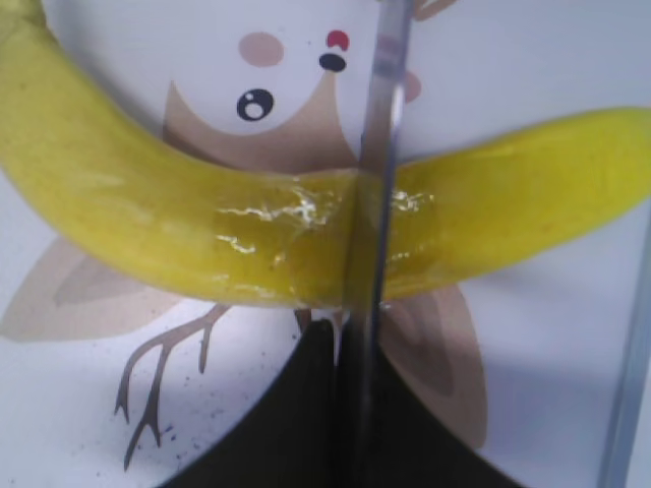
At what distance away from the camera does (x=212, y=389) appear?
140 millimetres

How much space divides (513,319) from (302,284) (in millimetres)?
70

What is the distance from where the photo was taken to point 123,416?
13.8 centimetres

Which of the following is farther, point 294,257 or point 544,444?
point 544,444

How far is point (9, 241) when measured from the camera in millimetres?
139

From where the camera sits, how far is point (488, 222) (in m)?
0.121

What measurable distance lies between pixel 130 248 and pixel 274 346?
0.168 ft

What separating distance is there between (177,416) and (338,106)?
0.322 feet

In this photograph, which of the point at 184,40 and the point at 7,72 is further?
the point at 184,40

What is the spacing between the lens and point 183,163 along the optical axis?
0.115 m

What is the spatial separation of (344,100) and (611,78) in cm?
8.3

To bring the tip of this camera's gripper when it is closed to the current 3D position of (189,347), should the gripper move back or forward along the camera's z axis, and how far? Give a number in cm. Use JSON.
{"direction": "forward", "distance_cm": 1.9}

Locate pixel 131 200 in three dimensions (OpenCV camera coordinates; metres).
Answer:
(-0.042, -0.006, 0.108)

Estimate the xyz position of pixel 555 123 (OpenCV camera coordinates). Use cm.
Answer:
(6.1, -2.8, 13.5)

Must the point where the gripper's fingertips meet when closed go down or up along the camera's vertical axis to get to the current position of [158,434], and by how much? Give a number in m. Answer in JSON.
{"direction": "down", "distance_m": 0.024}

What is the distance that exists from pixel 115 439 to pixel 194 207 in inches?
2.89

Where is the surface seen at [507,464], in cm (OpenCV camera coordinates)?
(5.1, 6.8, 14.5)

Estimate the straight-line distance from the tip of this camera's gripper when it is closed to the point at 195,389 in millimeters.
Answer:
46

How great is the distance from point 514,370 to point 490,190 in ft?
0.191

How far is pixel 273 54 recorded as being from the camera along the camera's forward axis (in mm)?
145

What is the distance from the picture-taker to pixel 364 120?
144mm

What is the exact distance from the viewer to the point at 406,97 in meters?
0.147

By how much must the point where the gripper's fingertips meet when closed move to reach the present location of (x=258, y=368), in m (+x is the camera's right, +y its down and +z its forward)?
(-0.022, 0.008, 0.021)

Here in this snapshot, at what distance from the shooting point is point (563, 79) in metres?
0.152

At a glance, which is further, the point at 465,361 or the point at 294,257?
the point at 465,361
